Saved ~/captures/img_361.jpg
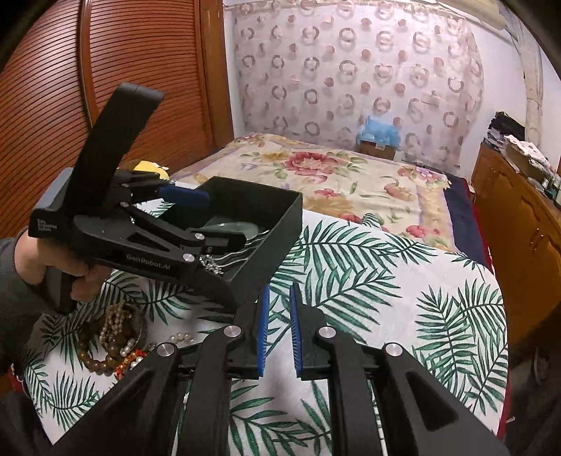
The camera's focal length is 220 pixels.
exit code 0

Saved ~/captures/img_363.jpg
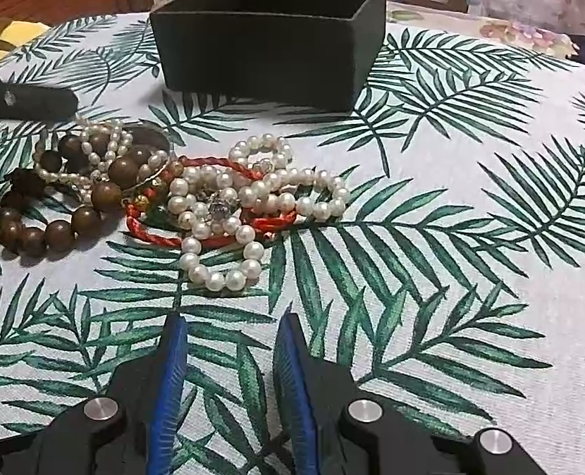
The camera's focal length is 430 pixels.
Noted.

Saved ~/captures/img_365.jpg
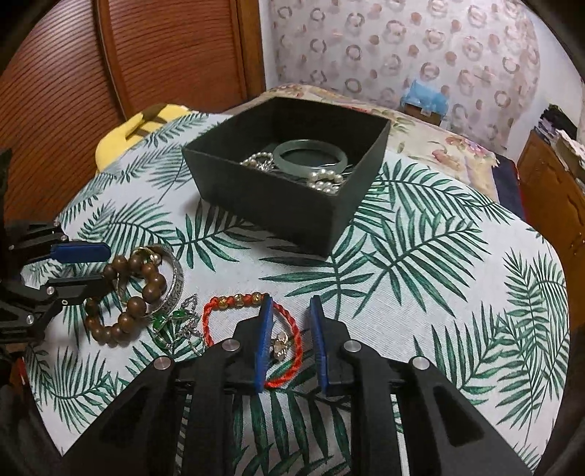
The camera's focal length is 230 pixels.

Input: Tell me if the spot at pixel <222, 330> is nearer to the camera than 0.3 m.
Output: yep
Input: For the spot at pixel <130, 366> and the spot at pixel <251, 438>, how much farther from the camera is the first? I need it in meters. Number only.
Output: 0.021
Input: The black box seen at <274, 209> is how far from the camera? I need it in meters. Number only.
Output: 0.141
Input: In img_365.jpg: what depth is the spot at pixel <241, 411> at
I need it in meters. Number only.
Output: 0.098
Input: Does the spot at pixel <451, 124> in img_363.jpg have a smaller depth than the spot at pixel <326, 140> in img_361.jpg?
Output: yep
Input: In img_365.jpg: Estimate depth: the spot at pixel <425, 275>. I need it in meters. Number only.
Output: 0.139
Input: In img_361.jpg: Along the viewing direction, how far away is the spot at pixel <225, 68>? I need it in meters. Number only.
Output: 1.628
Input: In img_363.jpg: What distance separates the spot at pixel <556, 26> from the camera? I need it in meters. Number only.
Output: 1.622
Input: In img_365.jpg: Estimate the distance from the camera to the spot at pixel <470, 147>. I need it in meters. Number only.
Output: 0.795
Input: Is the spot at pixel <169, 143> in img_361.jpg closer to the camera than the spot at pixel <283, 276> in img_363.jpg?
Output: nope
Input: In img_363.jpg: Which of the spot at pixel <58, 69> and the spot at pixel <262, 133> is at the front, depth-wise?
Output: spot at pixel <262, 133>
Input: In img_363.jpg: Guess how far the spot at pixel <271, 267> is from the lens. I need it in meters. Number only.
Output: 0.169
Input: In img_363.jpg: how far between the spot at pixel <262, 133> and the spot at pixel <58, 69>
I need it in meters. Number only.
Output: 0.235
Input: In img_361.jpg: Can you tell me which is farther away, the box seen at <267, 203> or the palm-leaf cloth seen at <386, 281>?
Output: box
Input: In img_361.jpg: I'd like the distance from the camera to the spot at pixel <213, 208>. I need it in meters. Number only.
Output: 0.288
